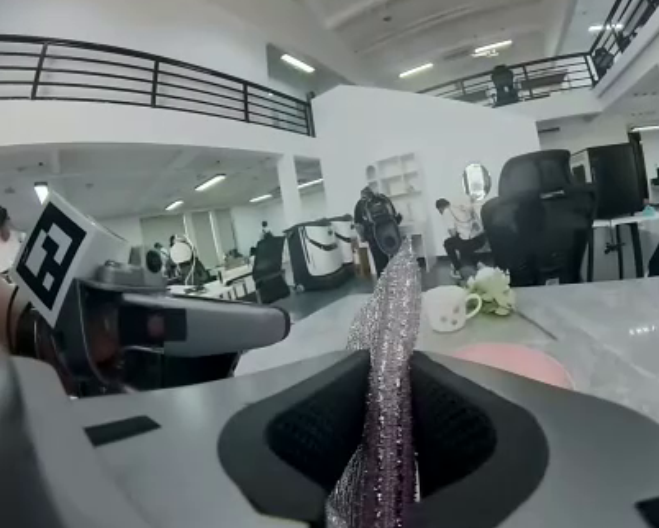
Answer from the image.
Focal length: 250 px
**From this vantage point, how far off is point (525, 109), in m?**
3.17 metres or so.

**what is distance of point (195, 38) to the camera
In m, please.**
About 2.74 metres from the camera.

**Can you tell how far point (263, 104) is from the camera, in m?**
Its depth is about 3.84 metres.

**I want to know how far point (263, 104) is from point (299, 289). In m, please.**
Estimated: 3.21 metres.

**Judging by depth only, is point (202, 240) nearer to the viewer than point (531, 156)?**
No

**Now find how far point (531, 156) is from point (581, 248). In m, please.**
Best guess: 0.48 metres.

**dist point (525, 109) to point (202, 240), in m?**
7.63 metres

